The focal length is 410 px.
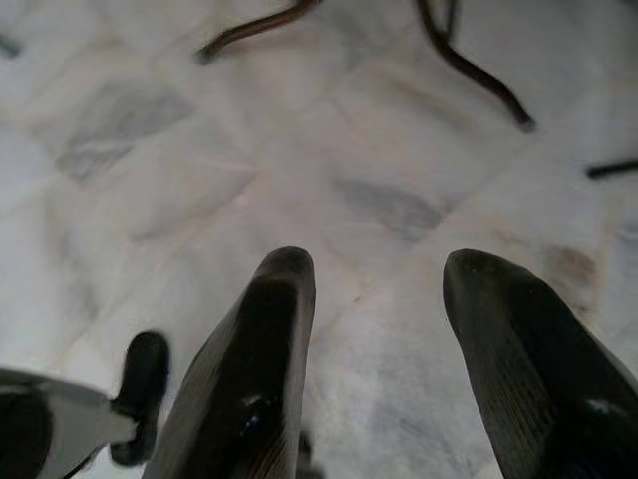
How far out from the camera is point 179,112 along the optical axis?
773mm

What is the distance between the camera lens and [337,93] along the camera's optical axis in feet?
2.60

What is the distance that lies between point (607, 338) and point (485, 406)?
70.7 centimetres

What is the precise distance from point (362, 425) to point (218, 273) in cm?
32.2

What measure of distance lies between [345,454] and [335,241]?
0.32 metres

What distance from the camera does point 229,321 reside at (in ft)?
0.22

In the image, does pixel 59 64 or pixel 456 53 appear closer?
pixel 456 53

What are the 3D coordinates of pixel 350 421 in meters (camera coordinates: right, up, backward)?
(0.048, -0.276, -0.591)

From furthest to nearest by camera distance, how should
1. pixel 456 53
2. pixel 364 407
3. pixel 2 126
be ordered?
pixel 2 126 > pixel 456 53 > pixel 364 407

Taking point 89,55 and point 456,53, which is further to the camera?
point 89,55

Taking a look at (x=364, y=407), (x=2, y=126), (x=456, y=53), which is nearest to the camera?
(x=364, y=407)

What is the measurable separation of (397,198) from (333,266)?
17.1 centimetres

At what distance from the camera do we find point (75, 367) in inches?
24.36

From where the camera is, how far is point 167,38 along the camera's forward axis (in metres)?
0.82

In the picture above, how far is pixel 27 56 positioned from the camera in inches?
32.17

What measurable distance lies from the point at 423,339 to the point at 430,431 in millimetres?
131

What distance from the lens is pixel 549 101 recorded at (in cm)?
80.7

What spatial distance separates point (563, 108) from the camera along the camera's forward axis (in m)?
0.81

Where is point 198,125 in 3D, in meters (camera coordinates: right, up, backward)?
(-0.227, 0.209, -0.762)

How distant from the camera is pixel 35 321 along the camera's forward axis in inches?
25.03

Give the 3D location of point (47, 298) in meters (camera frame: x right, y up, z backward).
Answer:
(-0.438, -0.103, -0.645)

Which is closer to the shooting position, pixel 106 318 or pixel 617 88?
pixel 106 318

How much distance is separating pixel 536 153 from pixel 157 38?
0.80 metres
